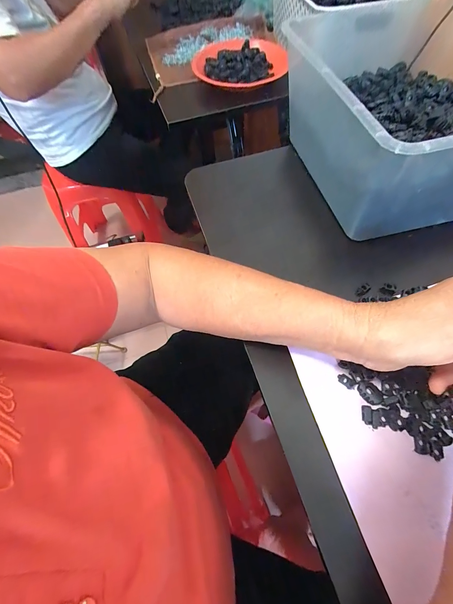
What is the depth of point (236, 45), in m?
0.580
